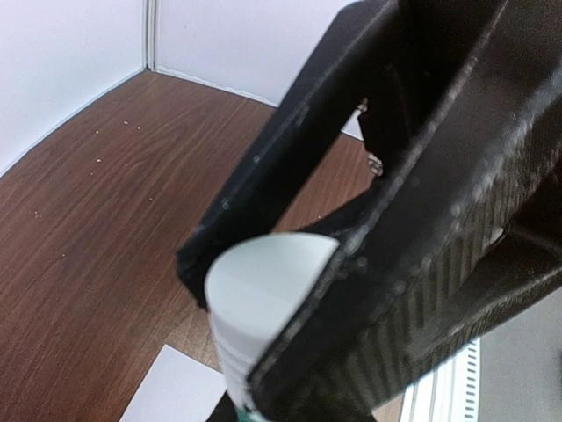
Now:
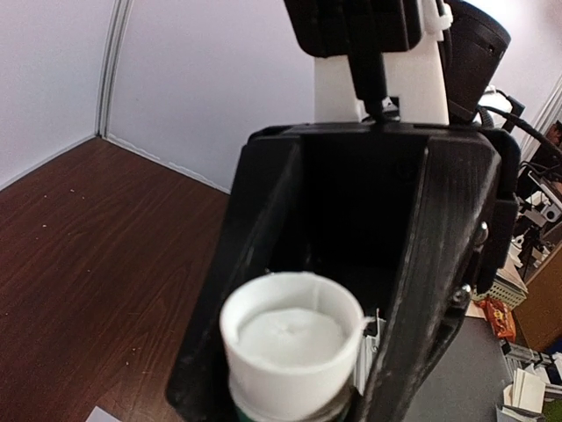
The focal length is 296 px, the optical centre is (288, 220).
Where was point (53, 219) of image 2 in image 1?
[107, 152]
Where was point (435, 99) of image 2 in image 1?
out of view
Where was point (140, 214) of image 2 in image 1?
[201, 137]
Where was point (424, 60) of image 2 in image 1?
out of view
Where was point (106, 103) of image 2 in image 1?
[152, 35]
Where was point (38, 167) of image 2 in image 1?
[86, 106]
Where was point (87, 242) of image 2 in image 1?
[147, 170]
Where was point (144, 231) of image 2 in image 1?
[208, 154]
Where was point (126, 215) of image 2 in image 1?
[187, 140]
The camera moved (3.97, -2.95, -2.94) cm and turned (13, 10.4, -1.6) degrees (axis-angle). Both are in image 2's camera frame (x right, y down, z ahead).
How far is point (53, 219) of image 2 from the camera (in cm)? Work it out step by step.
Same point in image 1: (107, 152)
Lens distortion: too large to triangulate
Depth by eye ≈ 41.2 cm
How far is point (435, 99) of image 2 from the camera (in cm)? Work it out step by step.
Same point in image 1: out of view, so can't triangulate
Depth by eye ≈ 8.0 cm
